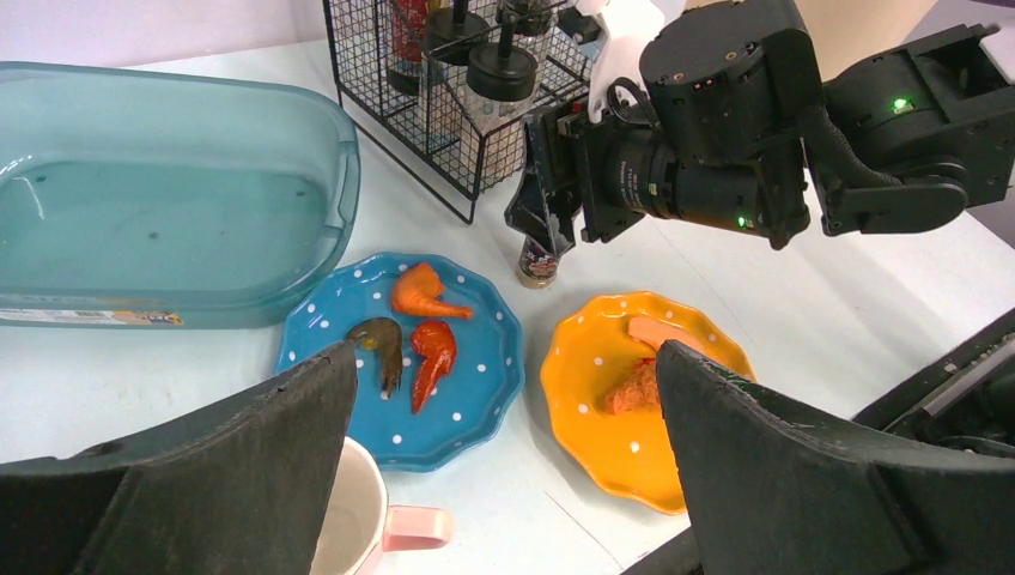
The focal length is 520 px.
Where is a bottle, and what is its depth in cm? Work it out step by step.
Location: (502, 65)
Endpoints: (465, 97), (530, 105)
Size in the image = √((530 − 465)² + (105 − 97)²) = 65 px
Real size ≈ 6.0 cm
Depth = focal length × real size / size in the image = 520 × 6.0 / 65 = 48.0 cm
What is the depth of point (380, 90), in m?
0.576
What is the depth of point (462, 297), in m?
0.467
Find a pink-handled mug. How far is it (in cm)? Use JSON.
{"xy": [371, 527], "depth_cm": 26.5}
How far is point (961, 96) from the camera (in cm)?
22.3
